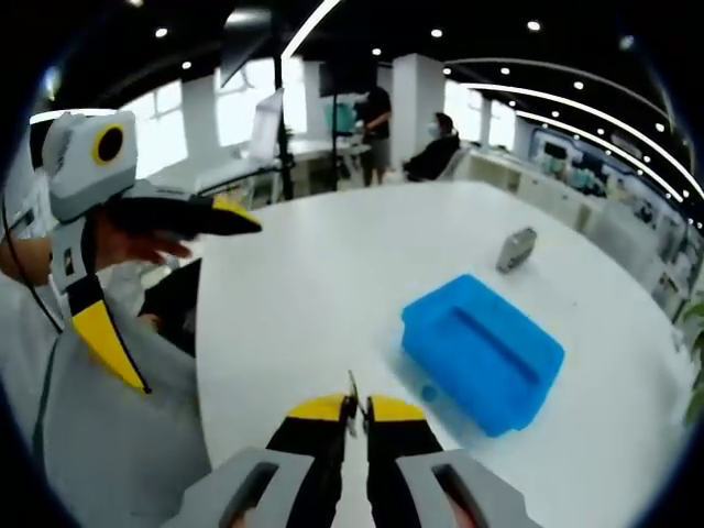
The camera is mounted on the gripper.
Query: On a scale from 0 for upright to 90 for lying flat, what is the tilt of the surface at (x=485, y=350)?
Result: 87 deg.
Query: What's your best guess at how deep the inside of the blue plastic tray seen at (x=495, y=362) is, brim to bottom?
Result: 5.0 cm.
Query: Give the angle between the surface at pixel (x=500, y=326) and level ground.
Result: 81 deg.
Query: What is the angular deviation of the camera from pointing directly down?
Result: 56 deg.
